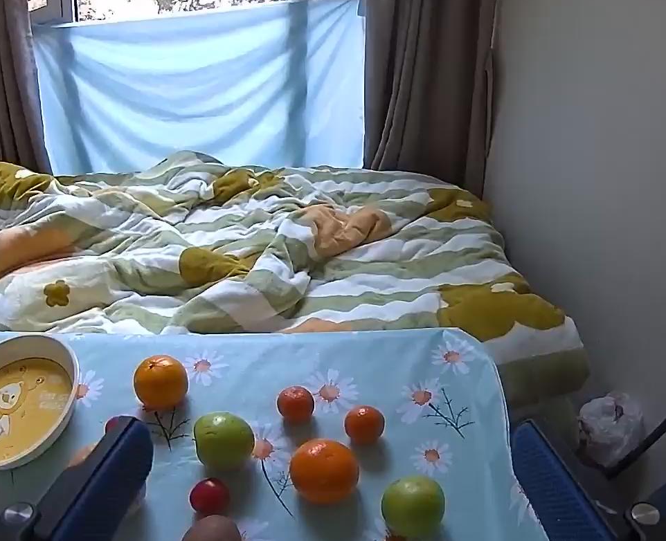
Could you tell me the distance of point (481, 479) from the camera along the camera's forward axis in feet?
1.138

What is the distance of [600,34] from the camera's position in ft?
2.335

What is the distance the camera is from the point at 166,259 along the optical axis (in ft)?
2.889

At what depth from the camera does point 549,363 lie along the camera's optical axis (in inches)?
23.59

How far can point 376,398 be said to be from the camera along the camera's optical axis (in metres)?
0.431

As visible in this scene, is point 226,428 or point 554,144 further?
point 554,144

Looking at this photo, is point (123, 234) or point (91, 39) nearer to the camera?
point (123, 234)

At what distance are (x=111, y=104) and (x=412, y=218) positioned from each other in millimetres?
1249

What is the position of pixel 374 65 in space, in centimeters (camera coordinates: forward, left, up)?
(134.7, -14.4, 71.2)

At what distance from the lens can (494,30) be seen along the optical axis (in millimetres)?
1202

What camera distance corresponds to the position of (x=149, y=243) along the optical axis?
0.959m

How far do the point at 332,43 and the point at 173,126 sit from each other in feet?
2.254

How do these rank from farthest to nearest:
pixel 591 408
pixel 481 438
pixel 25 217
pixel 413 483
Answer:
pixel 25 217, pixel 591 408, pixel 481 438, pixel 413 483

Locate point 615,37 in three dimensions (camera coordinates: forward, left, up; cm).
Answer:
(66.5, -60.3, 51.6)

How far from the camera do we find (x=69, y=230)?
3.073ft

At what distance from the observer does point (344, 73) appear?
1.498 meters

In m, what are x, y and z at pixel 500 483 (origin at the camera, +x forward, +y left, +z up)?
(0.335, -0.156, -0.194)

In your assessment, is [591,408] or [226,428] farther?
[591,408]

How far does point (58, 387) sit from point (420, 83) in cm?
137.2

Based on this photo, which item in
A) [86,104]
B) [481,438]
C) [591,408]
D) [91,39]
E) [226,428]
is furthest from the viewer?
[86,104]

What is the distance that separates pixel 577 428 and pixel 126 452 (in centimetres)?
83.1

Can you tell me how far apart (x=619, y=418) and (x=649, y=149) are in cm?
53.4

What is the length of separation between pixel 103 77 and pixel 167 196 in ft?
2.347
